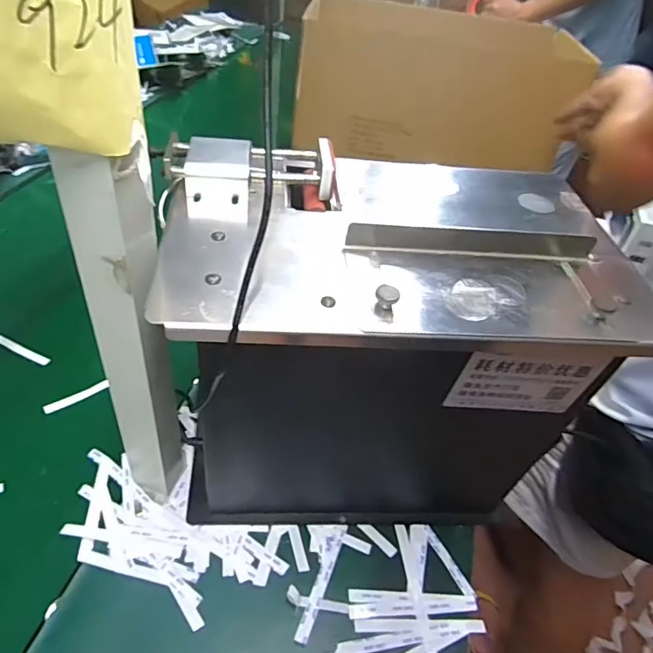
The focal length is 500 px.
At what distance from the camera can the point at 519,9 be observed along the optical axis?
139.2 cm

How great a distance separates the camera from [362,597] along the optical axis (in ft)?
1.51

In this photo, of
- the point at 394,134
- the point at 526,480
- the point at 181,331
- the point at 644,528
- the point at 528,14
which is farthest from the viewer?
the point at 528,14

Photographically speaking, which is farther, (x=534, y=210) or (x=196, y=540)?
(x=196, y=540)

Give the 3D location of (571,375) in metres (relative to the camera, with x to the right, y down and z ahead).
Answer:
(0.172, 0.035, 0.362)

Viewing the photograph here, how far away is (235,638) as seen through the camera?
42.2 cm

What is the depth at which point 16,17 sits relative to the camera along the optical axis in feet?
0.62

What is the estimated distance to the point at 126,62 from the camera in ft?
0.78

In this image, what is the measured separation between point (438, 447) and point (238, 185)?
12.21 inches

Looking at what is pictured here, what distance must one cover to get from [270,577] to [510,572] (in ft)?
3.27

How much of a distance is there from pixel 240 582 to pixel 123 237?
1.093ft

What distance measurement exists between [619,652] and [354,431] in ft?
3.67

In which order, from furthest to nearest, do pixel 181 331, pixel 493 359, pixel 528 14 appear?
pixel 528 14, pixel 493 359, pixel 181 331

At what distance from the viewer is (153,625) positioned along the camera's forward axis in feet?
1.37

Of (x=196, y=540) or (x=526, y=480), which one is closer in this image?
(x=196, y=540)

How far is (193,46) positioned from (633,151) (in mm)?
1453

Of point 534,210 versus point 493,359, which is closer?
point 493,359

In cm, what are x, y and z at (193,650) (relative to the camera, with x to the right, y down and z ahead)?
(-11.2, 27.0, 41.2)

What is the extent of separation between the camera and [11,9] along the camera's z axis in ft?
0.61

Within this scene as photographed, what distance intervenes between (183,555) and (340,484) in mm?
163

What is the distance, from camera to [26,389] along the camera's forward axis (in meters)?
0.59

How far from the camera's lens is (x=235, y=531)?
1.594 feet

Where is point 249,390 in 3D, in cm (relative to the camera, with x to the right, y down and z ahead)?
(-6.9, 5.7, 44.3)
